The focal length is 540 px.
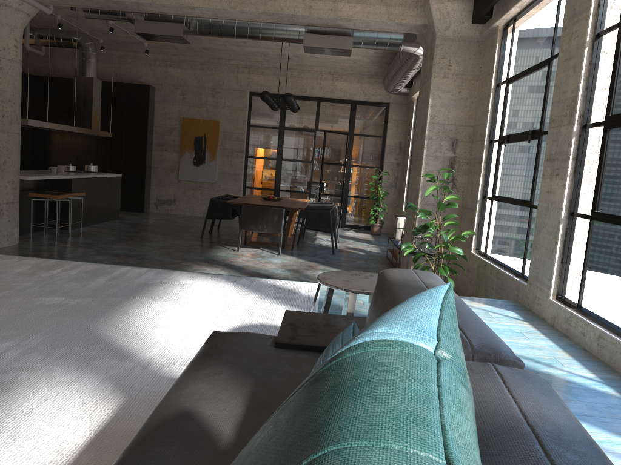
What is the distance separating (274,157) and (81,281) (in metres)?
9.59

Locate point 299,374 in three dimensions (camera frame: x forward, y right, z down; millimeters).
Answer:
(1575, -33, 416)

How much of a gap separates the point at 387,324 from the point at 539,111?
15.1ft

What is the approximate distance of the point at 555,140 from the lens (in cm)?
411

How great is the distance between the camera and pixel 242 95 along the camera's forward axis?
42.3 feet

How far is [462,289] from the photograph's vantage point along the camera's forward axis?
21.1 ft

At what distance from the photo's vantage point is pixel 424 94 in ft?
23.0

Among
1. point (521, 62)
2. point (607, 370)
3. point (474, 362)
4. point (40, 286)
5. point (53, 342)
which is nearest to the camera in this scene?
point (474, 362)

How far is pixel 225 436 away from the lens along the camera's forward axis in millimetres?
1184

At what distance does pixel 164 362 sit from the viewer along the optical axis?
2549 mm

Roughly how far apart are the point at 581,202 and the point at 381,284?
108 inches

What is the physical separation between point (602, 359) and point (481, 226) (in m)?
3.09

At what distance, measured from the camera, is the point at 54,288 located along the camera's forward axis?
12.1ft

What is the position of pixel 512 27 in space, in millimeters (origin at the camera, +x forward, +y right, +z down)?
(5659, 2122, -2160)

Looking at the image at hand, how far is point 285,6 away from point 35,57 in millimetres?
8983

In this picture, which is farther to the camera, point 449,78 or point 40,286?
point 449,78

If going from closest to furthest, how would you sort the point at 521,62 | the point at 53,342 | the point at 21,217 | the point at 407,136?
the point at 53,342 → the point at 521,62 → the point at 21,217 → the point at 407,136

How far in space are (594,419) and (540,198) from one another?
2323 millimetres

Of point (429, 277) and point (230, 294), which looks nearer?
point (429, 277)

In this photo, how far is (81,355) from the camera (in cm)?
255

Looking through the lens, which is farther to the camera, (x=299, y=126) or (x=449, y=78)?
(x=299, y=126)

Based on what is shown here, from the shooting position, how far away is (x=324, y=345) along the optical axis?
5.99ft

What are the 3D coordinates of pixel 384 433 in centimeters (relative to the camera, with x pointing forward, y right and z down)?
(44, 6, 17)
